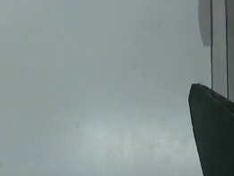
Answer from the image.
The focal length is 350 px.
> Determine whether point (99, 34) is located at a distance greater than 1 m from the camera. Write 1 for yes and 0 for no.
0
> From where this photo was taken, how far away is point (150, 109)?
roughly 0.498 m
> how far past point (221, 28) is point (171, 50), depth-wise
roughly 0.111 m
